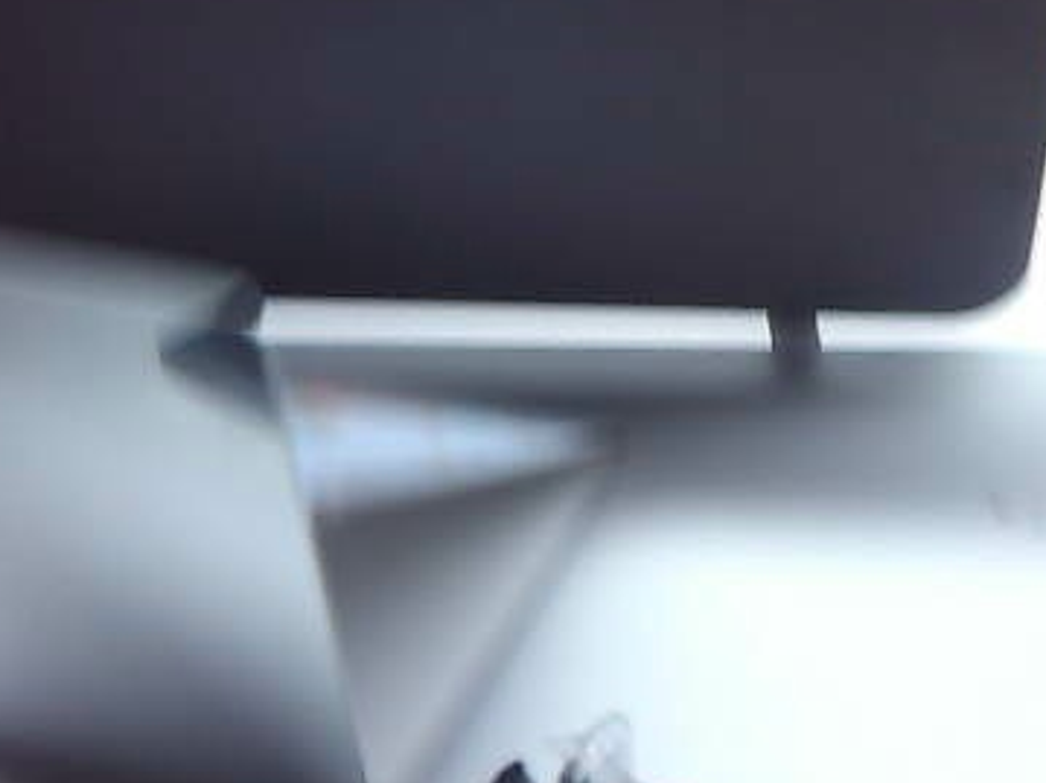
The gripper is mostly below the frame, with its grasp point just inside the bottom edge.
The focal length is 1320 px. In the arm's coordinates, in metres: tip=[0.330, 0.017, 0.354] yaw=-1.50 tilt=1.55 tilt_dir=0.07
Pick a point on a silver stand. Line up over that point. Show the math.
Silver stand: at (74, 522)
Going straight down, the gripper lands: below the picture
Gap right in the picture ~ -0.169 m
Gap up in the picture ~ 0.200 m
Picture right, in the arm's axes = (cos(yaw), sin(yaw)) = (cos(-1.50), sin(-1.50)) = (0.071, -0.997)
Picture up, in the arm's axes = (-sin(yaw), cos(yaw)) = (0.997, 0.071)
Move = gap right * picture right + gap up * picture up = -0.169 * (0.071, -0.997) + 0.200 * (0.997, 0.071) = (0.187, 0.183) m
Goal = tip + move = (0.330, 0.017) + (0.187, 0.183) = (0.517, 0.200) m
Length of the move = sqrt(0.187**2 + 0.183**2) = 0.262 m
Lined up before the move (within 0.02 m)? 0.262 >= 0.02, so no
